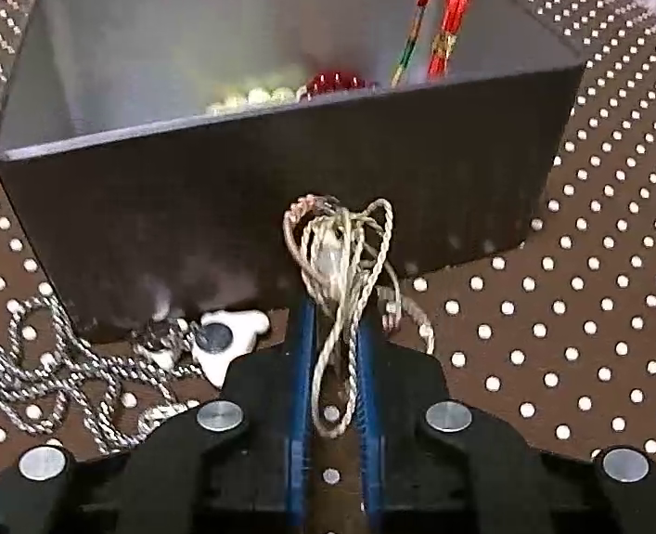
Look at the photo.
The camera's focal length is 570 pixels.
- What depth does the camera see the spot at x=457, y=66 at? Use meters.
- I'd say 0.183 meters.
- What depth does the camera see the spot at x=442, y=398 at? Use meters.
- I'd say 0.090 meters.
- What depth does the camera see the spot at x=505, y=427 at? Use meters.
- I'd say 0.080 meters.
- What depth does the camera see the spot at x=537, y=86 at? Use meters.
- I'd say 0.125 meters.
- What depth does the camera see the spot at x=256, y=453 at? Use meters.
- I'd say 0.079 meters.
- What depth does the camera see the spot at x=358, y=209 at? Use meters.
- I'd say 0.137 meters.
